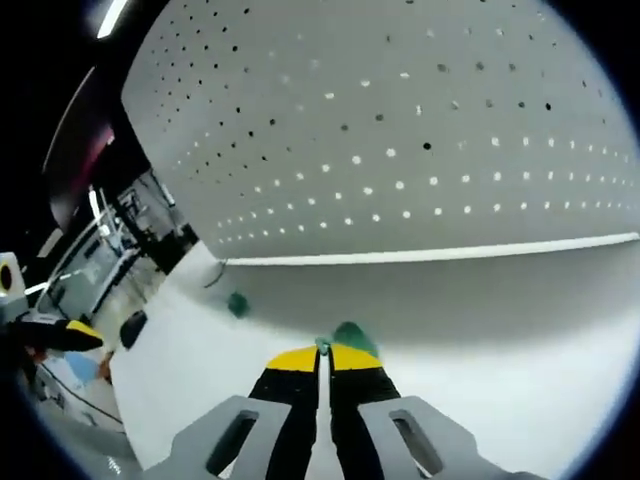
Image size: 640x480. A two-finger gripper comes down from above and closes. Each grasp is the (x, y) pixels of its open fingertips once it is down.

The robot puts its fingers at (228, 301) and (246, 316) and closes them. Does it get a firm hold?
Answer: Yes

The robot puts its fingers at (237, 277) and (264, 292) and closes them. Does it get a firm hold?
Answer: No

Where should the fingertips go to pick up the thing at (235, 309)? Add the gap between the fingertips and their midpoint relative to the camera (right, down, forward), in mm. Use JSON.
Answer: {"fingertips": [[228, 294], [251, 320]], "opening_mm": 78, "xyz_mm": [-101, 69, 231]}

